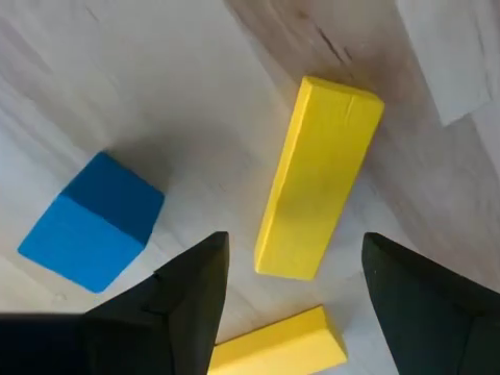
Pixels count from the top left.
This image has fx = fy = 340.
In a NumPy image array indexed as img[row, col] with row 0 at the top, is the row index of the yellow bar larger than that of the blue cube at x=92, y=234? no
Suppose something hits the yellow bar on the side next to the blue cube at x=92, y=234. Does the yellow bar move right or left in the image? right
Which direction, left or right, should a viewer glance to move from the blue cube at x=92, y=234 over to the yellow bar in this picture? right
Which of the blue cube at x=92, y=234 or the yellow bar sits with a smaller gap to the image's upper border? the yellow bar
